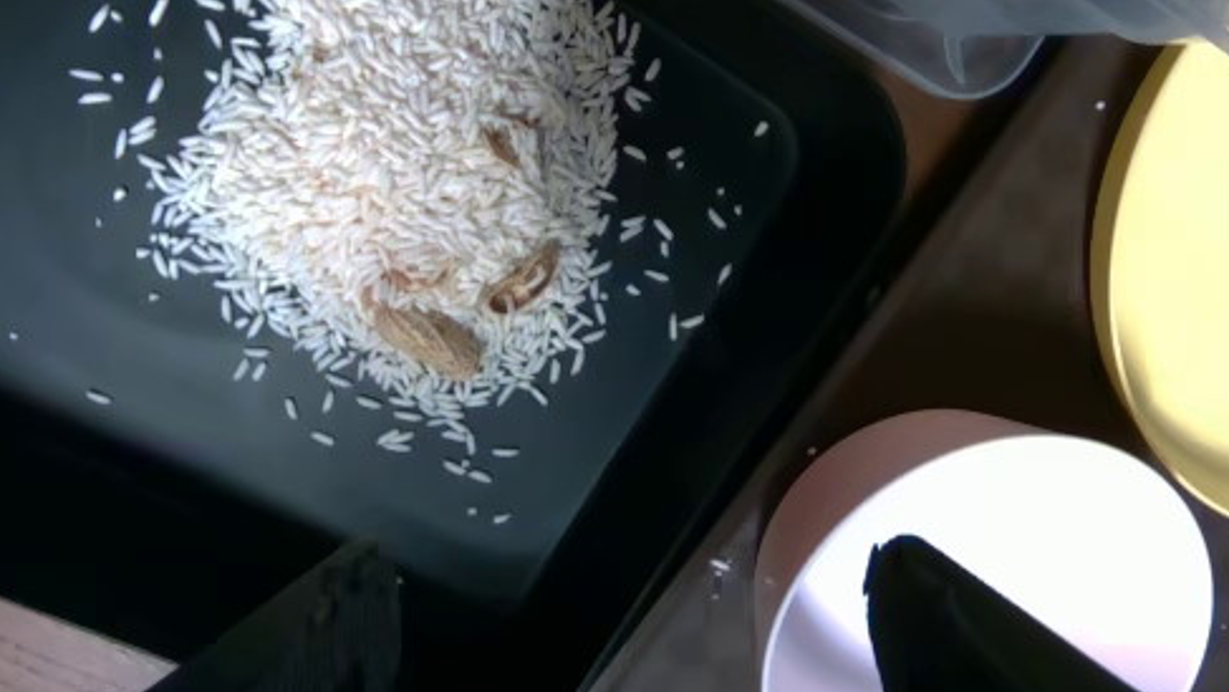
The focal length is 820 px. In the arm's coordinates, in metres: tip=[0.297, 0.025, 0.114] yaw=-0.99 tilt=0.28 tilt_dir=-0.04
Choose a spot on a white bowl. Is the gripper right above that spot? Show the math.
White bowl: at (1051, 513)
Spot straight below the gripper: (546, 319)
Offset right in the picture ≈ 0.138 m
Offset up in the picture ≈ -0.056 m
Picture right, in the arm's axes = (cos(yaw), sin(yaw)) = (cos(-0.99), sin(-0.99)) = (0.549, -0.836)
Picture up, in the arm's axes = (-sin(yaw), cos(yaw)) = (0.836, 0.549)
Move = offset right × picture right + offset up × picture up = 0.138 × (0.549, -0.836) + (-0.056) × (0.836, 0.549) = (0.029, -0.146) m
Target = tip + move = (0.297, 0.025) + (0.029, -0.146) = (0.326, -0.121) m
Distance to move = √(0.029² + (-0.146)²) = 0.149 m
Lined up (within 0.02 m)? 0.149 ≥ 0.02, so no
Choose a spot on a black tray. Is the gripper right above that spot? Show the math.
Black tray: at (135, 513)
Spot straight below the gripper: (546, 319)
Offset right in the picture ≈ -0.103 m
Offset up in the picture ≈ -0.048 m
Picture right, in the arm's axes = (cos(yaw), sin(yaw)) = (cos(-0.99), sin(-0.99)) = (0.549, -0.836)
Picture up, in the arm's axes = (-sin(yaw), cos(yaw)) = (0.836, 0.549)
Move = offset right × picture right + offset up × picture up = -0.103 × (0.549, -0.836) + (-0.048) × (0.836, 0.549) = (-0.097, 0.060) m
Target = tip + move = (0.297, 0.025) + (-0.097, 0.060) = (0.200, 0.085) m
Distance to move = √((-0.097)² + 0.060²) = 0.114 m
Lined up (within 0.02 m)? 0.114 ≥ 0.02, so no
